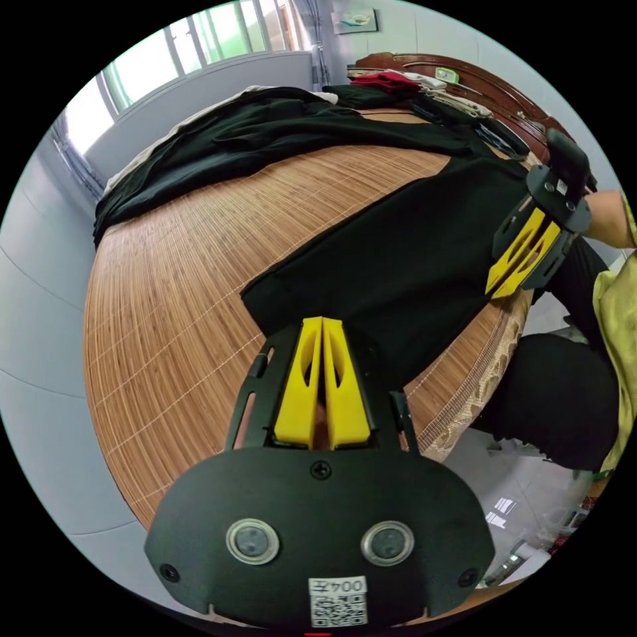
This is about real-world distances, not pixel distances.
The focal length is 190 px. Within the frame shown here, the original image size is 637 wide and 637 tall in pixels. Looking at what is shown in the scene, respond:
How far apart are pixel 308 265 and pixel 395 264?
0.13 metres

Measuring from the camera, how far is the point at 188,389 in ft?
0.76

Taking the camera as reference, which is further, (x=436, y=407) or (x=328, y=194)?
(x=328, y=194)

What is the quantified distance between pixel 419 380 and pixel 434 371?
2.5 centimetres

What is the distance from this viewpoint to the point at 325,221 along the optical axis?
33.2cm

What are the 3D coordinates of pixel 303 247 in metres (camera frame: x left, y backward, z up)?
(0.025, -0.272, 0.118)

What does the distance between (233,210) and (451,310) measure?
0.50 metres

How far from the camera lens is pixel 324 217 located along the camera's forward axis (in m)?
0.34

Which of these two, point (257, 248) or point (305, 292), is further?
point (257, 248)

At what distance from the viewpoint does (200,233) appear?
36.2cm

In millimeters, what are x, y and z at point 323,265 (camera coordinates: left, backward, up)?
(-5, -263, 85)

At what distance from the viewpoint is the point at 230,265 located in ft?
1.03

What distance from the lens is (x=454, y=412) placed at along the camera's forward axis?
194mm

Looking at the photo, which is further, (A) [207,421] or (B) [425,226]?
(B) [425,226]

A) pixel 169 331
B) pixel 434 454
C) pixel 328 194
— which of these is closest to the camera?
pixel 434 454

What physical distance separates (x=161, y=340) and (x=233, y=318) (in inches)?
6.19

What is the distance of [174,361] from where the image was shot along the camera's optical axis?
0.25 metres

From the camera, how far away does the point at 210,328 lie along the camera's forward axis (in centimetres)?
27.0

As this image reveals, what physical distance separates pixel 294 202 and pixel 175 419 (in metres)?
0.48

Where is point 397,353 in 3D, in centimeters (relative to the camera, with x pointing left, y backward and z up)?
(-9.5, -21.7, -3.7)

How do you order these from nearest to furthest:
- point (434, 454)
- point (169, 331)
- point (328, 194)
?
point (434, 454), point (169, 331), point (328, 194)

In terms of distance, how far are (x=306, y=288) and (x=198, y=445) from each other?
10.95 inches

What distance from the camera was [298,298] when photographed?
251mm
